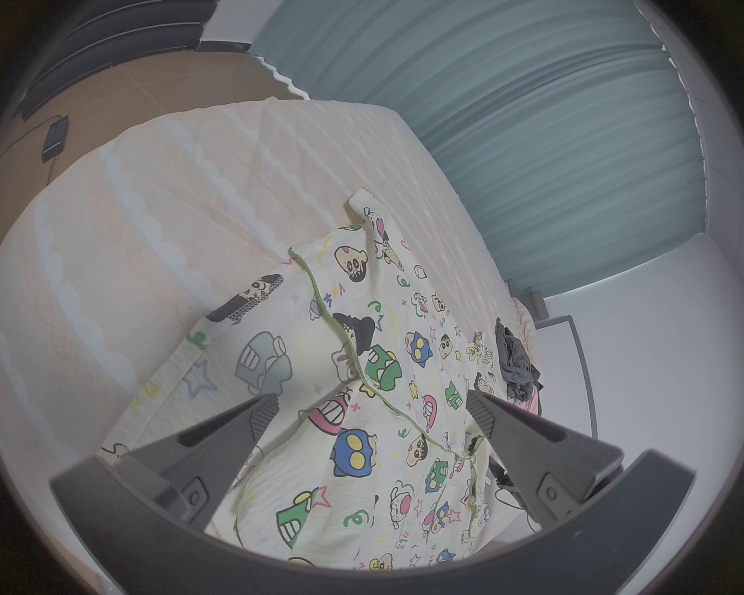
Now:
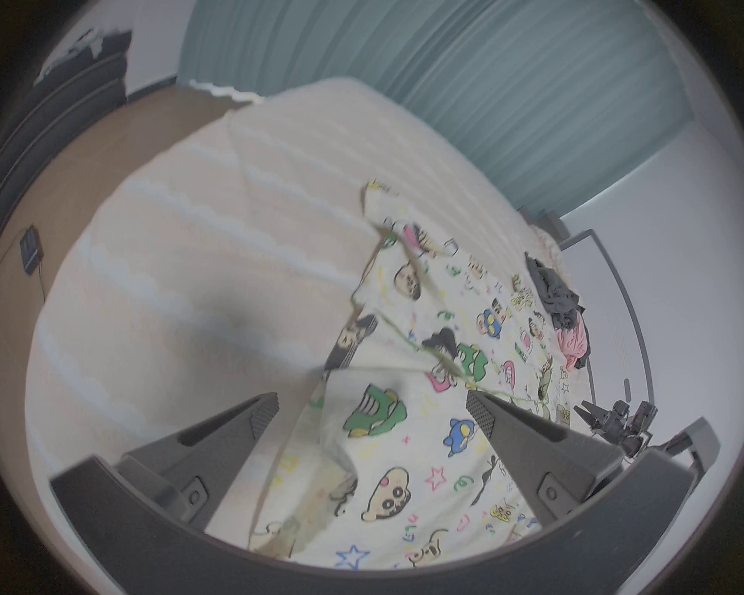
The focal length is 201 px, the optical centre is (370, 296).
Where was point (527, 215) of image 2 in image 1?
[513, 288]
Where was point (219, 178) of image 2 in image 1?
[235, 147]
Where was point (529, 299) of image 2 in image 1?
[487, 358]
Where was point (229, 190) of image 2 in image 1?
[237, 160]
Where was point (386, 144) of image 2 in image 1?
[396, 177]
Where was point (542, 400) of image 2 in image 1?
[470, 456]
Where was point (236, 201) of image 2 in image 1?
[239, 170]
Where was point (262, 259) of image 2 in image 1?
[237, 224]
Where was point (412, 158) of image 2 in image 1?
[416, 197]
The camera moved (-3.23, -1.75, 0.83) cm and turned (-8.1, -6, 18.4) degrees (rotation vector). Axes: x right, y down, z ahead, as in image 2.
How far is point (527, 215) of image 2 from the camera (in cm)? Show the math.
In image 1: (513, 288)
Lens distortion: too large to triangulate
Depth by eye ≈ 141.0 cm
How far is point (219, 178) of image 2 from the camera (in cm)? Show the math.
In image 1: (235, 147)
Lens distortion: too large to triangulate
Depth by eye ≈ 14.9 cm
